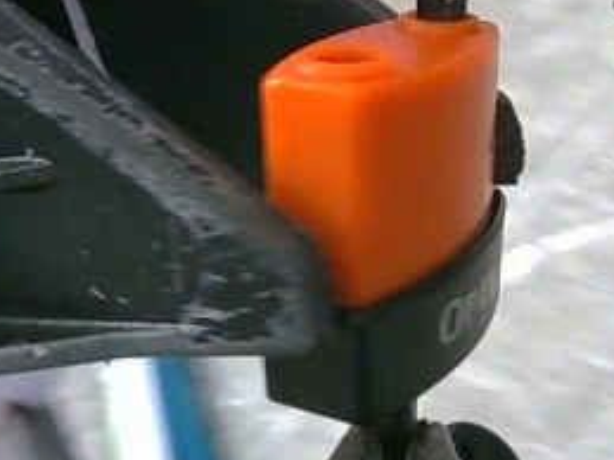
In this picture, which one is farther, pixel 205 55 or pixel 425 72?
pixel 205 55

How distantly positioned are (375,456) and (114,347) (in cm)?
3.6

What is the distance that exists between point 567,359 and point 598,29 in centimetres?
18.8

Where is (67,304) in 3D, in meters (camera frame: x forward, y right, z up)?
(0.121, -0.030, -0.010)

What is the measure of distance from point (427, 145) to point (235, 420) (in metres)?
0.440

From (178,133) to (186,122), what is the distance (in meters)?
0.061

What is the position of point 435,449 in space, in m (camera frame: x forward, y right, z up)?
(0.124, 0.017, -0.030)

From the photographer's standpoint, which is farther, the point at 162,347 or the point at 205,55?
the point at 205,55

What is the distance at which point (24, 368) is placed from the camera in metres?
0.123

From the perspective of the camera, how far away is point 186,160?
105mm

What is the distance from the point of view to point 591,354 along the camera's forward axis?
359mm

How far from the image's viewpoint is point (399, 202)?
108 millimetres

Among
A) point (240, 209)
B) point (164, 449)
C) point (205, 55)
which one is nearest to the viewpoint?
point (240, 209)

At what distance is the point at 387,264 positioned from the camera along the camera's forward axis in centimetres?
10.9

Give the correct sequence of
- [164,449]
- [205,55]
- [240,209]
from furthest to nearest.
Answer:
[164,449]
[205,55]
[240,209]

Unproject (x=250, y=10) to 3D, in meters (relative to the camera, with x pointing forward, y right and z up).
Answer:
(0.152, -0.008, 0.034)

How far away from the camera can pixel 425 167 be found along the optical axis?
0.358 feet

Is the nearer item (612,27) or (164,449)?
(612,27)

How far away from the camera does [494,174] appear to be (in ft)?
0.442

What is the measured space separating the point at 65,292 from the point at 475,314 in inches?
2.07

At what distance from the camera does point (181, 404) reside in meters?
0.542

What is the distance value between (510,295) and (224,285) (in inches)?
12.74

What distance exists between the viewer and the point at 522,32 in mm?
516
